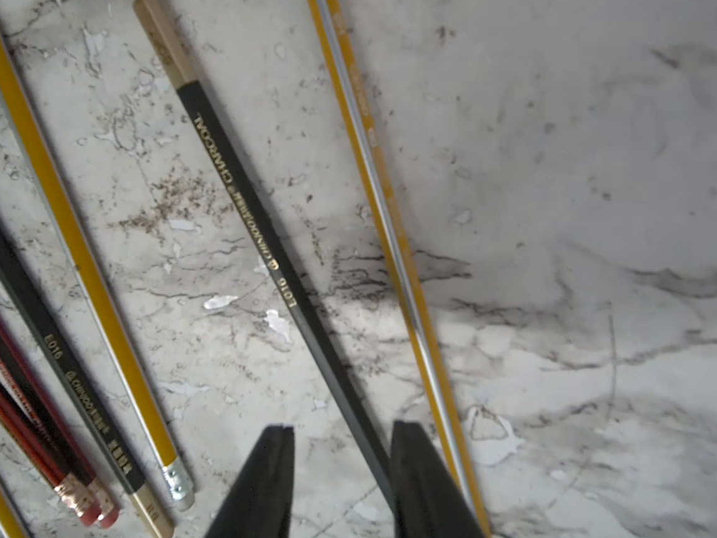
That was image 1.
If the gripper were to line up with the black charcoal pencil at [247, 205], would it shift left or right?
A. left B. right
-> A
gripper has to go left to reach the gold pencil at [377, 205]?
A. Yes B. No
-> B
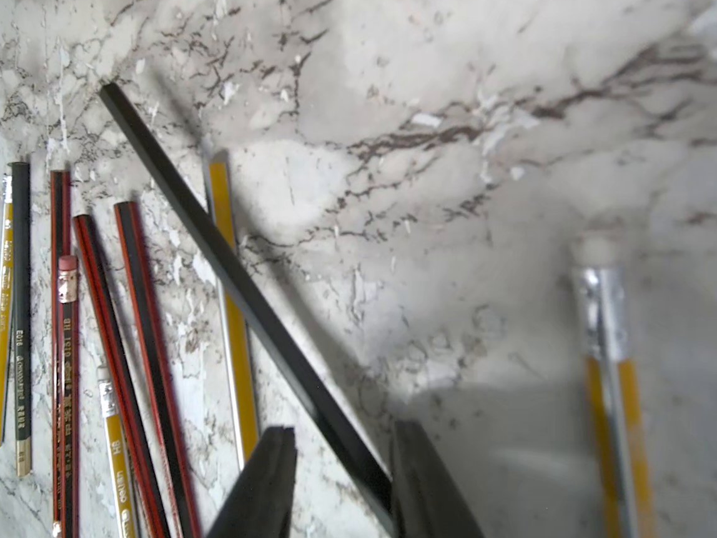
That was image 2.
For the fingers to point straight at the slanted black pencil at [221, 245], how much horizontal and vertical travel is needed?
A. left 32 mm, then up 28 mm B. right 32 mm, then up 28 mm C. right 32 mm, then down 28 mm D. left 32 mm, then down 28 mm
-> A
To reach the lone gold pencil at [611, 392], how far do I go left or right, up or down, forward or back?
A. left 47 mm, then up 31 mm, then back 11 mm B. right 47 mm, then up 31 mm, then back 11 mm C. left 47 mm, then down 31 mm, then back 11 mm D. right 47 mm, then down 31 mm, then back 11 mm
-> B
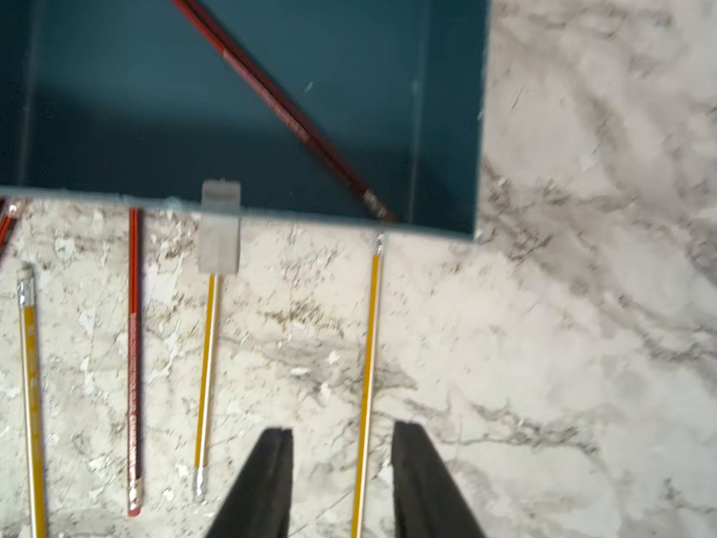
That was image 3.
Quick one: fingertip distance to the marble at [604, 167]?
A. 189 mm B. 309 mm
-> B
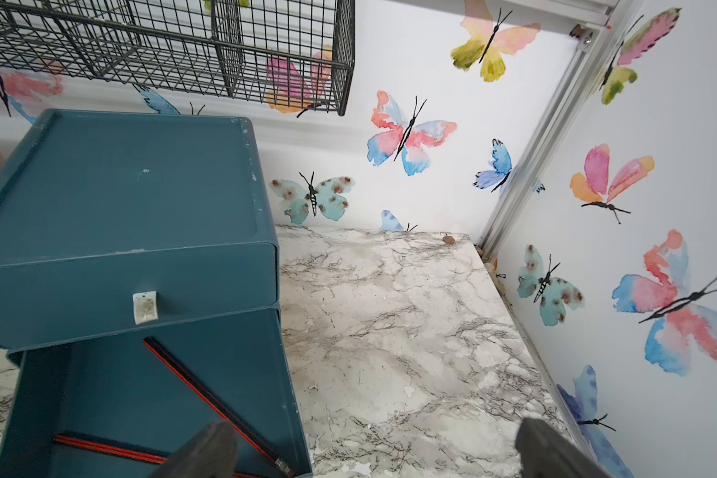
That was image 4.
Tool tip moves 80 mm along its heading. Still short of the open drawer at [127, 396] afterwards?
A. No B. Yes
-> B
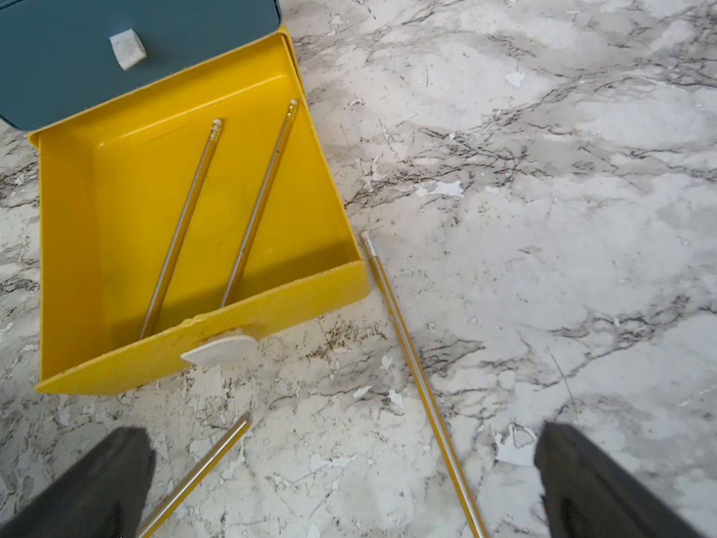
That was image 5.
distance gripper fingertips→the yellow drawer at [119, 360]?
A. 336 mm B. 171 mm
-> B
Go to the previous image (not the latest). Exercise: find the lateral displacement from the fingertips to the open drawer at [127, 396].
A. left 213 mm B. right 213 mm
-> A
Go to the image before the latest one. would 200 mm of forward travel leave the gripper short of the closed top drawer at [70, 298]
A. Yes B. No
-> B
